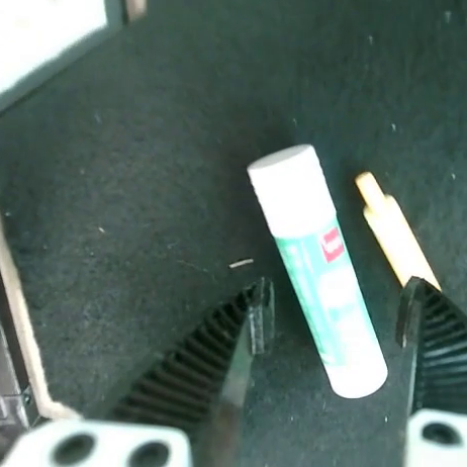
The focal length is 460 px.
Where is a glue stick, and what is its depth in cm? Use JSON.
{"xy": [287, 179], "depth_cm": 13.1}
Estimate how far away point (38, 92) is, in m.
0.139
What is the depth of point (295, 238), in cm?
13.6
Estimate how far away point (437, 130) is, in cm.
15.3
